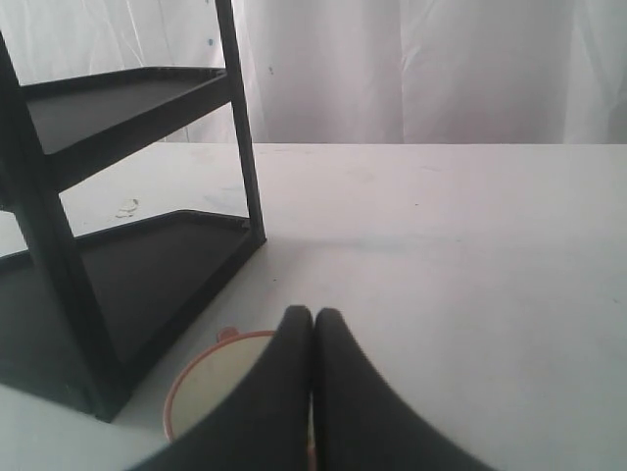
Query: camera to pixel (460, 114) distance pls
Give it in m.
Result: Estimated at 0.789 metres.
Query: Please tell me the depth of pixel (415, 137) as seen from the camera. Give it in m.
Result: Depth: 0.823 metres.
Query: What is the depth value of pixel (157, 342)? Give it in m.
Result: About 0.376 metres.
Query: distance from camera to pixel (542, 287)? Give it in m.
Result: Its depth is about 0.414 metres.
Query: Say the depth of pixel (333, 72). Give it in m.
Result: 0.802 metres or so.
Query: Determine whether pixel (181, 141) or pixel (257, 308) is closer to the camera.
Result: Pixel (257, 308) is closer.
